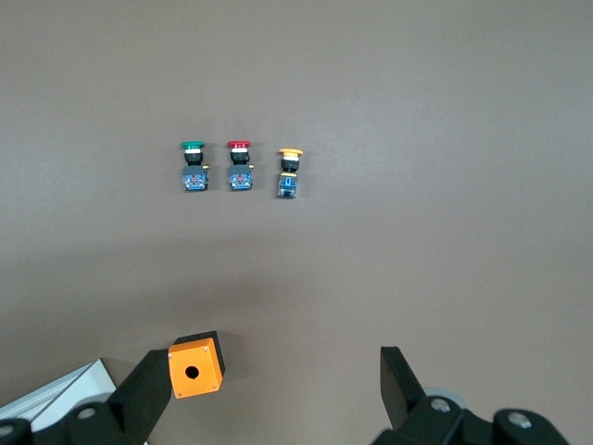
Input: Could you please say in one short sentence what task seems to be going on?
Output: A robot seems to be getting ready to pick up or sort small push-button parts lying on a plain grey surface.
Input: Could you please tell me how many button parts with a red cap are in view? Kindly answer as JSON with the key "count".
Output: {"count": 1}
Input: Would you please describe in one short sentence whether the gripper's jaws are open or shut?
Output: The jaws look open, with a wide gap between them.
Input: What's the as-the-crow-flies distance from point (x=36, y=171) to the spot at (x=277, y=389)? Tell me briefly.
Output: Roughly 558 mm.
